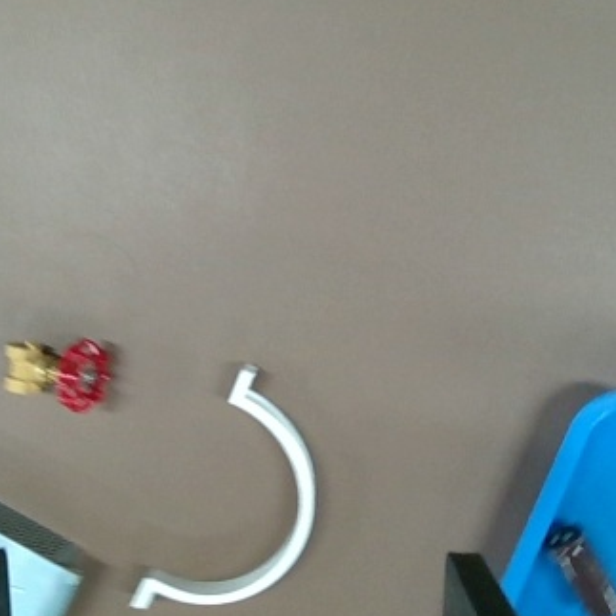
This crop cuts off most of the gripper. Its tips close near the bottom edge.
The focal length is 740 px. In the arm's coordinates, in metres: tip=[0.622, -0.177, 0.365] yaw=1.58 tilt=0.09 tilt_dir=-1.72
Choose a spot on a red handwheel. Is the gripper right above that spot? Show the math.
Red handwheel: pixel (82, 380)
Where the gripper would land: (306, 361)
Offset right in the image ≈ -0.153 m
Offset up in the image ≈ -0.007 m
Image right, in the arm's axes = (cos(yaw), sin(yaw)) = (cos(1.58), sin(1.58)) = (-0.009, 1.000)
Image up, in the arm's axes = (-sin(yaw), cos(yaw)) = (-1.000, -0.009)
Move = offset right × image right + offset up × image up = -0.153 × (-0.009, 1.000) + (-0.007) × (-1.000, -0.009) = (0.008, -0.153) m
Goal = tip + move = (0.622, -0.177) + (0.008, -0.153) = (0.630, -0.330) m
Length of the move = √(0.008² + (-0.153)²) = 0.153 m
Lined up (within 0.02 m)? 0.153 ≥ 0.02, so no
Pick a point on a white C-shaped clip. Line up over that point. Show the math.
White C-shaped clip: pixel (159, 582)
Where the gripper would land: (306, 361)
Offset right in the image ≈ -0.110 m
Offset up in the image ≈ -0.162 m
Image right, in the arm's axes = (cos(yaw), sin(yaw)) = (cos(1.58), sin(1.58)) = (-0.009, 1.000)
Image up, in the arm's axes = (-sin(yaw), cos(yaw)) = (-1.000, -0.009)
Move = offset right × image right + offset up × image up = -0.110 × (-0.009, 1.000) + (-0.162) × (-1.000, -0.009) = (0.163, -0.109) m
Goal = tip + move = (0.622, -0.177) + (0.163, -0.109) = (0.785, -0.286) m
Length of the move = √(0.163² + (-0.109)²) = 0.196 m
Already lined up (within 0.02 m)? 0.196 ≥ 0.02, so no
